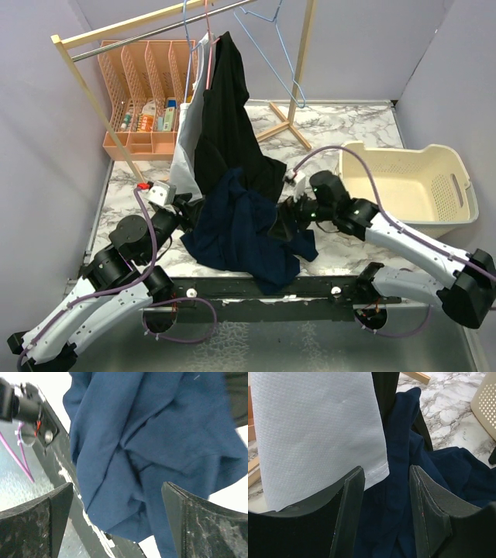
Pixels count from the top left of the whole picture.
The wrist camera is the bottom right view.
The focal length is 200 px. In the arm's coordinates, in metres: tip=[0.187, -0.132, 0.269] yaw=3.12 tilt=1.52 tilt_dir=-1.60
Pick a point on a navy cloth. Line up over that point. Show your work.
Navy cloth: pixel (447, 467)
Going straight down, the gripper lands at: (371, 527)
Offset right in the picture ≈ 0.136 m
Offset up in the picture ≈ 0.119 m
Picture right, in the arm's axes = (cos(yaw), sin(yaw)) = (cos(3.12), sin(3.12)) = (-1.000, 0.022)
Picture up, in the arm's axes = (-sin(yaw), cos(yaw)) = (-0.022, -1.000)
Move = offset right × picture right + offset up × picture up = 0.136 × (-1.000, 0.022) + 0.119 × (-0.022, -1.000) = (-0.139, -0.116) m
Goal = tip + move = (0.187, -0.132) + (-0.139, -0.116) = (0.048, -0.248) m
Length of the move = √((-0.139)² + (-0.116)²) = 0.181 m
Lined up before the move (within 0.02 m)? 0.181 ≥ 0.02, so no
